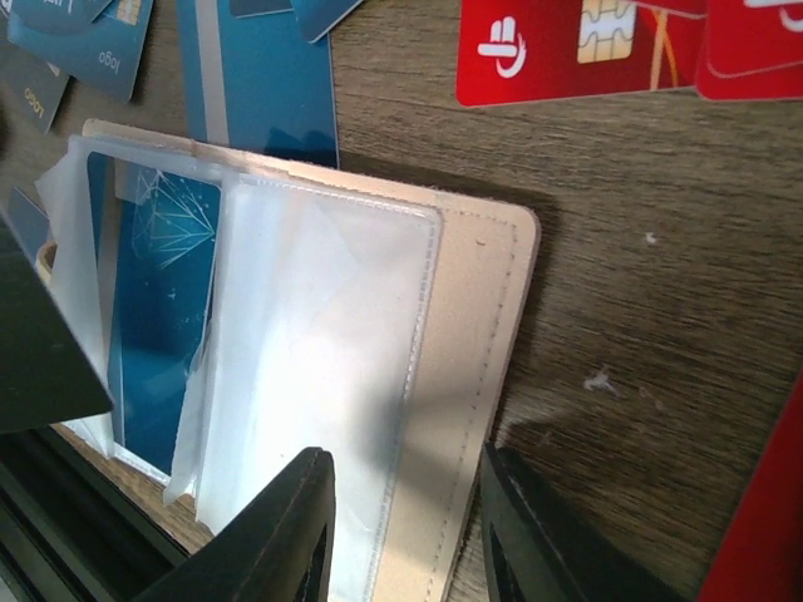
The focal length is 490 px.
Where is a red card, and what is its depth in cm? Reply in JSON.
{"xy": [525, 50], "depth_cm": 8.7}
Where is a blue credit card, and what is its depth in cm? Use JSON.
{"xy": [257, 84], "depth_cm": 12.3}
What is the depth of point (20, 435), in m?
0.248
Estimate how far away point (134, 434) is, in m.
0.150
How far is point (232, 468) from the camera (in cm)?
13.2
